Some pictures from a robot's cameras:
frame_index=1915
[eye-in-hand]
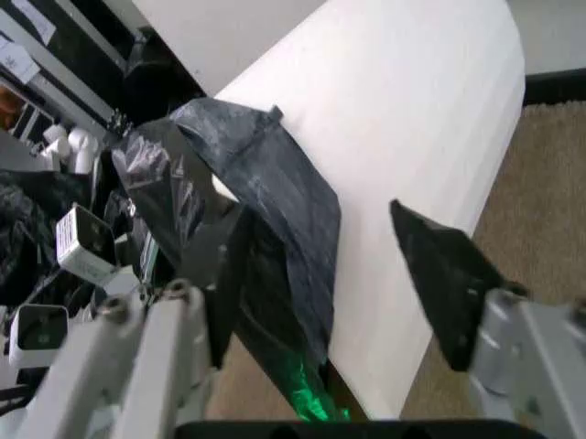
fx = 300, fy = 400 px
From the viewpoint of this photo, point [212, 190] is one hundred forty-four millimetres away.
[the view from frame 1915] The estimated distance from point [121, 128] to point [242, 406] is nine hundred thirty millimetres.
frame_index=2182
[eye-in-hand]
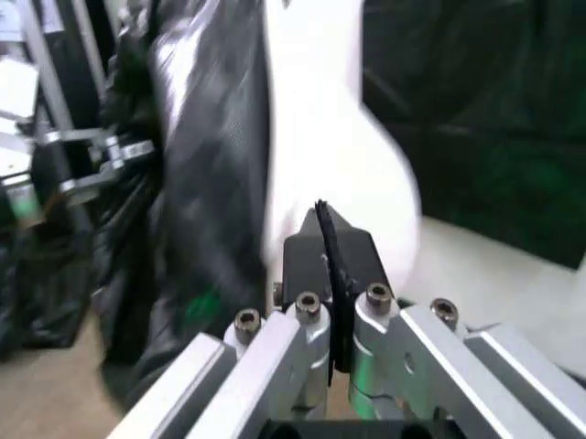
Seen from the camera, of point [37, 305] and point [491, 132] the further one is point [37, 305].
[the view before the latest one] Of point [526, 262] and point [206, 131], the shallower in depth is point [206, 131].
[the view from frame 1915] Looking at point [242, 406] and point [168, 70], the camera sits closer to point [242, 406].
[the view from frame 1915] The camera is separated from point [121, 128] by one thousand one hundred twenty-five millimetres.
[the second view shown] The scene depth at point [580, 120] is three hundred twenty-two millimetres.
